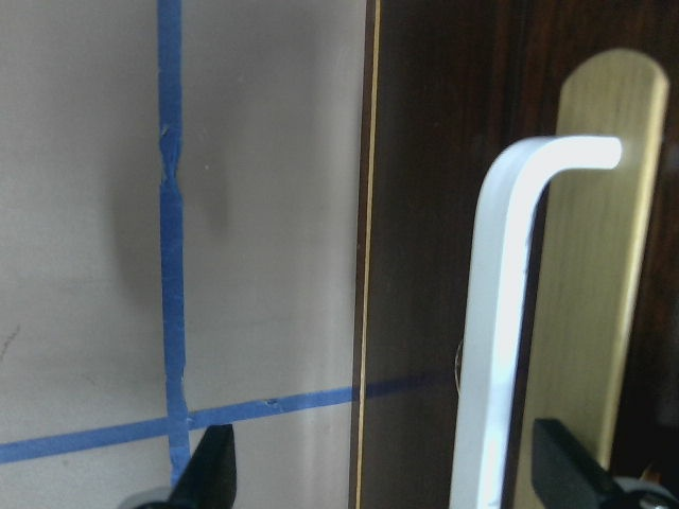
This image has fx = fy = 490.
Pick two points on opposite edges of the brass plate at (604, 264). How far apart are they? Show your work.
Actual size ≈ 2.8 cm
Edge pixels: (539, 275), (638, 288)
Size in pixels = √((638 - 539)² + (288 - 275)²) = 100 px
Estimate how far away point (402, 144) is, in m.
0.224
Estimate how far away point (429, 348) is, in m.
0.216
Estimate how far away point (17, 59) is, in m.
0.201
